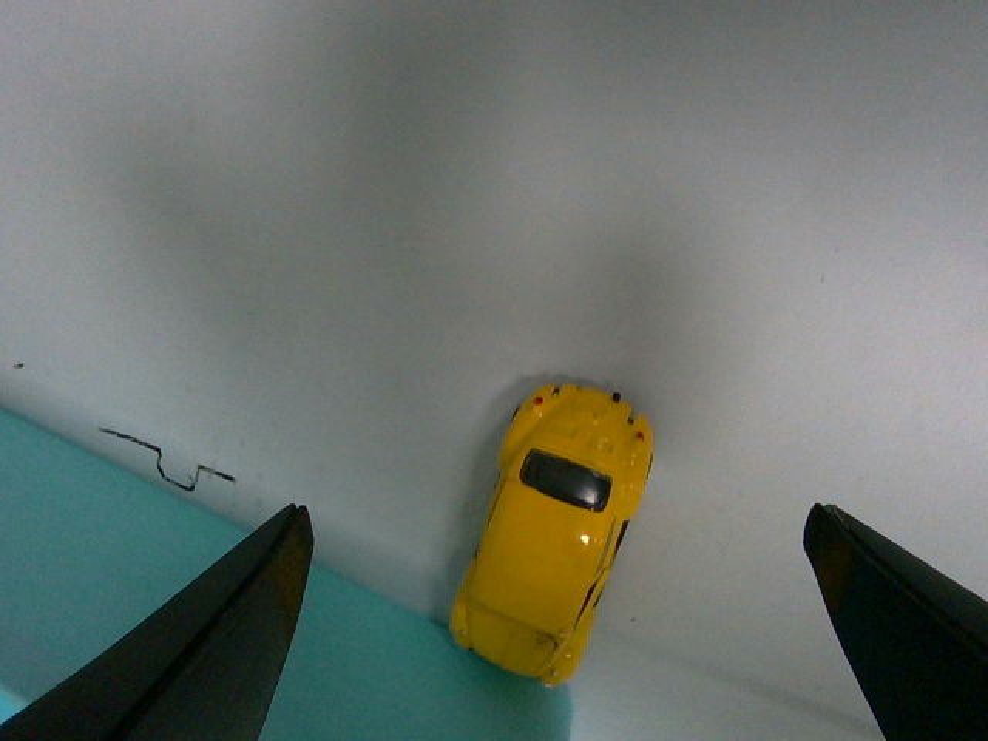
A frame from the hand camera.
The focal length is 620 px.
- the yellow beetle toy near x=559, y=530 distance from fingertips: 2.8 in
